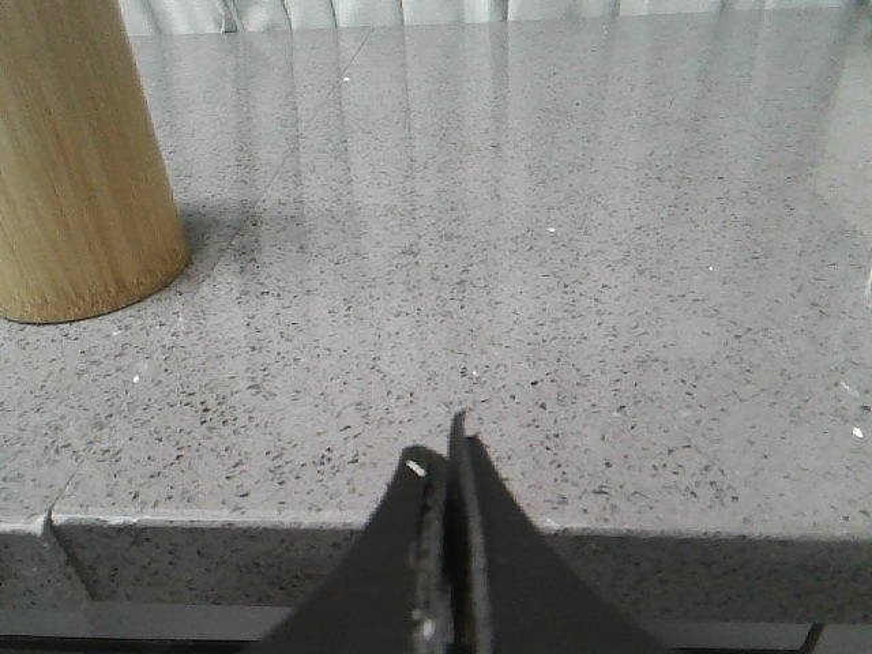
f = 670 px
> Given the gripper's current pointing direction, how far ahead of the fingertips is the bamboo cylinder, in inches?
About 5.7 inches.
> Calculate the gripper-frame translation, excluding approach, that aligns the gripper with the bamboo cylinder. Answer in inches.
5.1 inches to the left and 0.3 inches up.
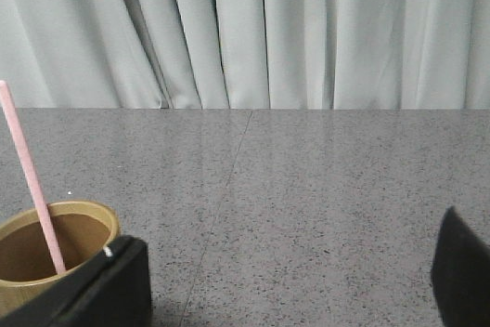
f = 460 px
> Given the gripper's current pointing direction, how far ahead of the fingertips is the pale pink chopstick, in inches?
About 7.5 inches.
